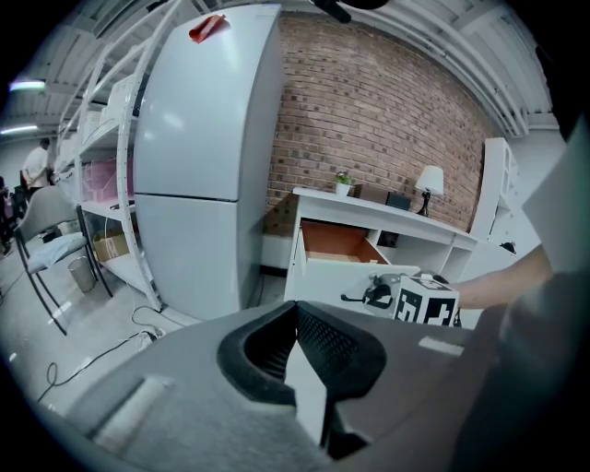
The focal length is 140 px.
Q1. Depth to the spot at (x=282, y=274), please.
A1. 46.0 in

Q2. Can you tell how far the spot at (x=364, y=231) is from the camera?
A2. 20.7 in

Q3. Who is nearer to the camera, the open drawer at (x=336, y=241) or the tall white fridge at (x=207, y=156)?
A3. the tall white fridge

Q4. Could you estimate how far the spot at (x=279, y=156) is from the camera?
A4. 35.7 in

